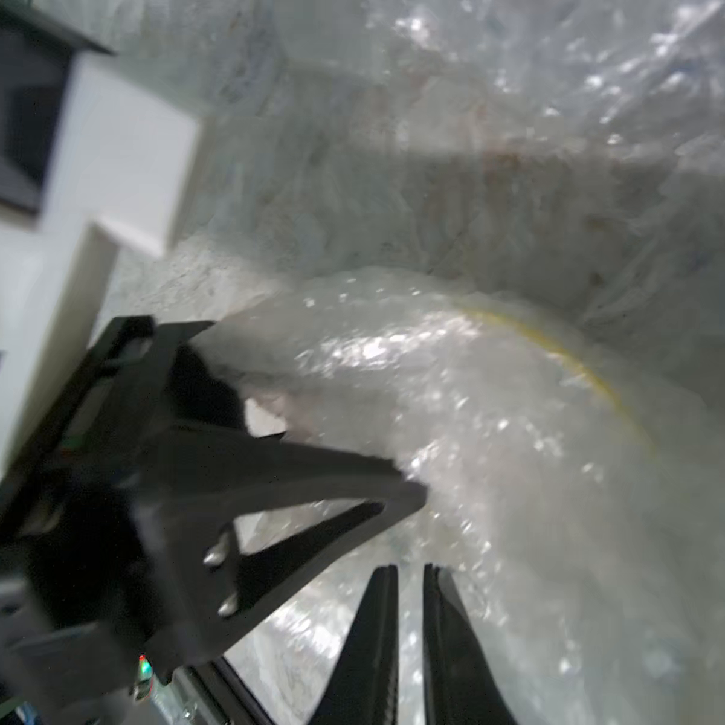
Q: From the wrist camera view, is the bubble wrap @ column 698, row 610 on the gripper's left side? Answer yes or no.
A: No.
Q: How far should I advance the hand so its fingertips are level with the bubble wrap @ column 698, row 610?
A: Around 0.8in.
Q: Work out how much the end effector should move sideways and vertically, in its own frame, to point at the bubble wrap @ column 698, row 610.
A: Right: 3.7in and down: 1.4in.
